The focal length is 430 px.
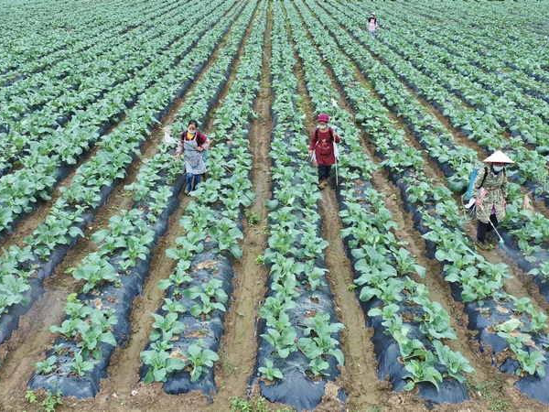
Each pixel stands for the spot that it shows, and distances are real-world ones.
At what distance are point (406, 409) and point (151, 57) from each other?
19.2 m

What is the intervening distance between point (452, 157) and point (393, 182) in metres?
1.44

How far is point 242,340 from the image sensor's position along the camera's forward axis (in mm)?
5114

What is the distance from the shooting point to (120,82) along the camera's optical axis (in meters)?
16.1

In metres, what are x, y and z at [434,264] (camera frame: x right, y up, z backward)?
(2.42, -0.88, -6.58)

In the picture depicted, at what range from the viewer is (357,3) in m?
46.8

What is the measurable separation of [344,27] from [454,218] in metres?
28.4

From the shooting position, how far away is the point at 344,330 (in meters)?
5.38

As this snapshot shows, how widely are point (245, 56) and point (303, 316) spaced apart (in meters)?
18.7

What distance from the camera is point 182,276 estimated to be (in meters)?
5.49

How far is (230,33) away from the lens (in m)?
29.1

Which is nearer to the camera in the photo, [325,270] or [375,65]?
[325,270]

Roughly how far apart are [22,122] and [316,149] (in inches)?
294

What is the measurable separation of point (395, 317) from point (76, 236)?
496cm

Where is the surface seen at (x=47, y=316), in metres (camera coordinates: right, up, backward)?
(-2.87, -1.39, -5.26)

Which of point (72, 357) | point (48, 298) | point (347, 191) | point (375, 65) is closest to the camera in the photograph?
point (72, 357)

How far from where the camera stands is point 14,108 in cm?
1174

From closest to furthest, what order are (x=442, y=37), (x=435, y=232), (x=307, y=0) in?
(x=435, y=232)
(x=442, y=37)
(x=307, y=0)

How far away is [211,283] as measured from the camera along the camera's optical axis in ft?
17.6

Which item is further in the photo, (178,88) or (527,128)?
(178,88)

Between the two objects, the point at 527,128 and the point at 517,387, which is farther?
the point at 527,128

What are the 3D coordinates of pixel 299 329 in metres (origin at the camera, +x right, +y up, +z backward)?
(0.29, -1.42, -4.94)

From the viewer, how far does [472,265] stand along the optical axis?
606 cm
